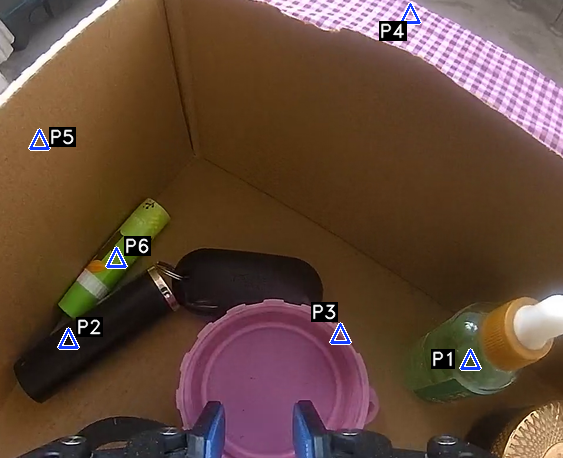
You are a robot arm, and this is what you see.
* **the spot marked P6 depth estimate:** 18 cm
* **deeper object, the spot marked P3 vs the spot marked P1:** the spot marked P3
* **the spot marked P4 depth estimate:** 30 cm
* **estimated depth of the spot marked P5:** 12 cm
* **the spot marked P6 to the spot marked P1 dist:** 15 cm
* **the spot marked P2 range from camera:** 16 cm
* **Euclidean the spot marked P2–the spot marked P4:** 31 cm
